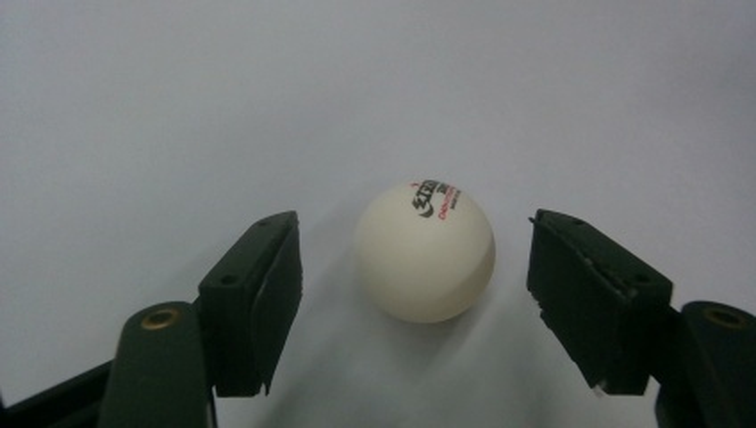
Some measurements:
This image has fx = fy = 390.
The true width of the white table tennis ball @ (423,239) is 36 millimeters.
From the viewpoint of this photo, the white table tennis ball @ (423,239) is 92 millimeters away.
